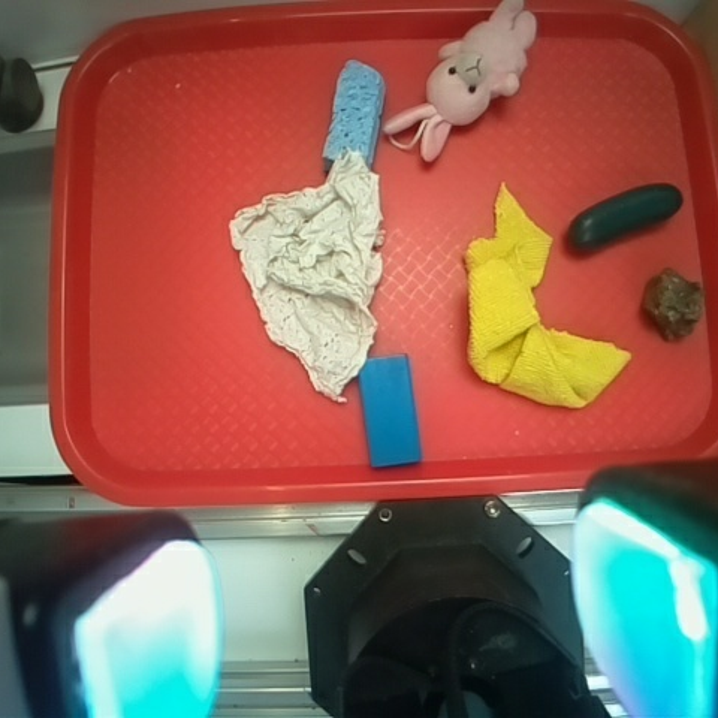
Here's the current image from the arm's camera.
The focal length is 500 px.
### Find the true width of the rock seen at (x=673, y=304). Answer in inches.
1.3 in.

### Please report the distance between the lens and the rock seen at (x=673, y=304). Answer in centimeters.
27.0 cm.

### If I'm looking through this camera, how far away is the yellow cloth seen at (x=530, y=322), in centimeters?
27.3 cm.

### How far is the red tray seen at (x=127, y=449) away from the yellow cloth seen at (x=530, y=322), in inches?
9.9 in.

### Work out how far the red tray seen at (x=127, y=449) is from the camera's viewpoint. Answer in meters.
0.295 m.

